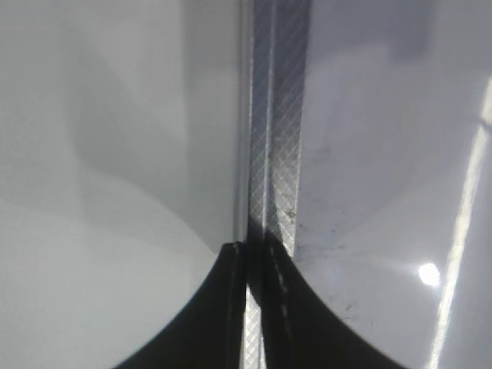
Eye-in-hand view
Needed: the hand-frame displacement taking the fingertips to the silver frame rail seen at (274, 116).
A) right: 0.6 centimeters, down: 5.1 centimeters, forward: 1.1 centimeters B) right: 0.6 centimeters, up: 5.1 centimeters, forward: 1.1 centimeters
B
